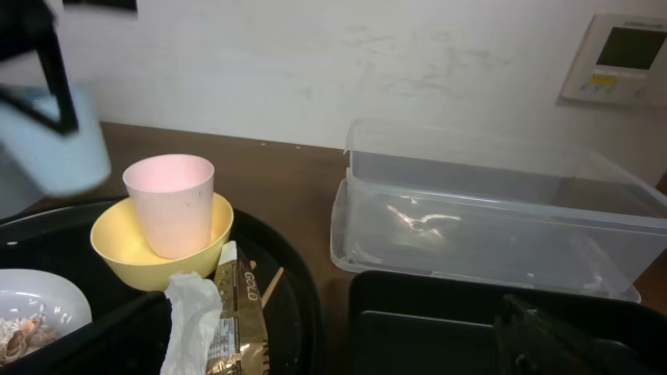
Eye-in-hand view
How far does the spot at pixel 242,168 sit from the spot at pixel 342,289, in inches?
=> 11.1 inches
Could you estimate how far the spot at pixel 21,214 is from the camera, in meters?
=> 0.352 meters
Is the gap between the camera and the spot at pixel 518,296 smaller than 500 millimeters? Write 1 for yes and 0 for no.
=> 1
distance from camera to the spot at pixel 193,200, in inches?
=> 11.6 inches
